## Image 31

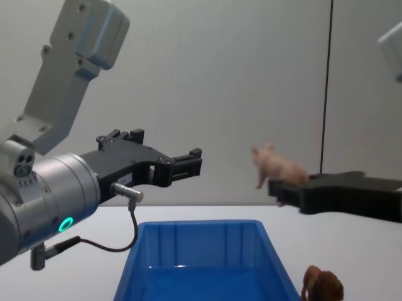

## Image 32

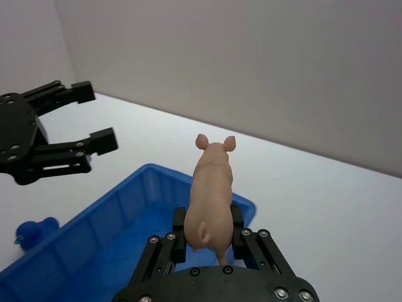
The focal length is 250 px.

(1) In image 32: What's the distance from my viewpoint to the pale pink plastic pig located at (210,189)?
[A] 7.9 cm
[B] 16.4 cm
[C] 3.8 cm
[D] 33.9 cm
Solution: [B]
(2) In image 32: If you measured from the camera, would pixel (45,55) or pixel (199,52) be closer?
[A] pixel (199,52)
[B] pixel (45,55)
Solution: [A]
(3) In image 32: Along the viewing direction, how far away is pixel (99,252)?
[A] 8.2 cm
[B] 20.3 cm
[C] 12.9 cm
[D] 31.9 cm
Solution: [D]
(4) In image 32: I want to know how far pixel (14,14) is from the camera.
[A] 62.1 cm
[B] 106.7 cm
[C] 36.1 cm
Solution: [A]
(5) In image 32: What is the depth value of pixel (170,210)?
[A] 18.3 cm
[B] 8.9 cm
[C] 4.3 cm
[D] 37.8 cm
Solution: [D]
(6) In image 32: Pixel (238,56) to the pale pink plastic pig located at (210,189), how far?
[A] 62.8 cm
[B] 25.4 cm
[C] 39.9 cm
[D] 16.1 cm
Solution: [C]
